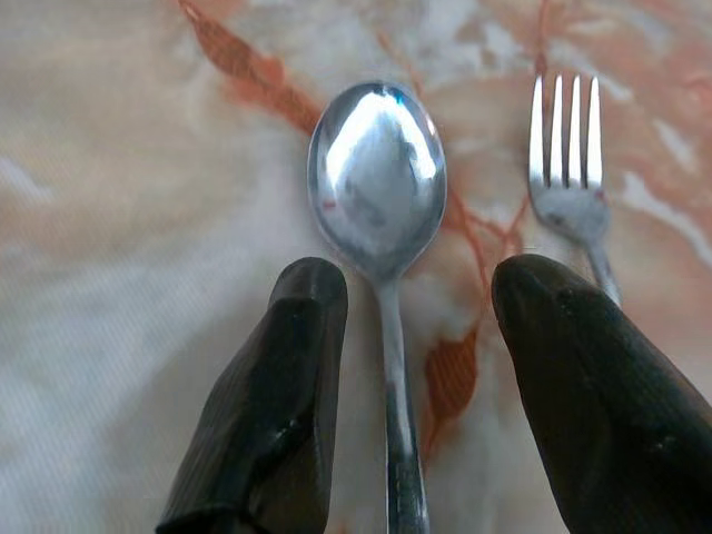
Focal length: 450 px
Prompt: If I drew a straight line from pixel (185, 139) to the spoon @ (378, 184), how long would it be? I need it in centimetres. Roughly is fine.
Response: 7 centimetres

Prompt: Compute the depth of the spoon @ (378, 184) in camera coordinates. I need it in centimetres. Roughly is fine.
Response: 12 centimetres

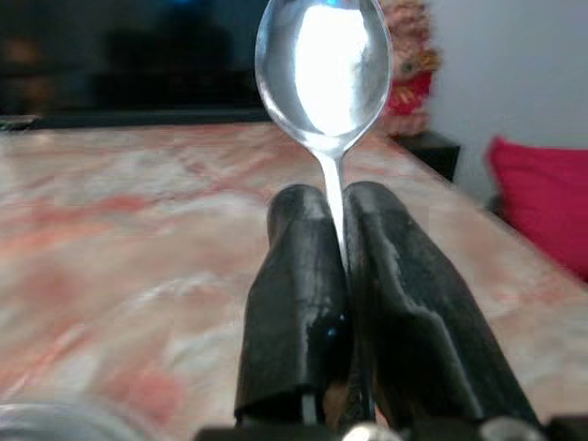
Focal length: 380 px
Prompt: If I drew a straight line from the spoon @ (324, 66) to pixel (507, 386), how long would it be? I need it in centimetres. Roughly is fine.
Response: 9 centimetres

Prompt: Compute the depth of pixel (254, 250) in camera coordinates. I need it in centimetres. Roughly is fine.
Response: 39 centimetres

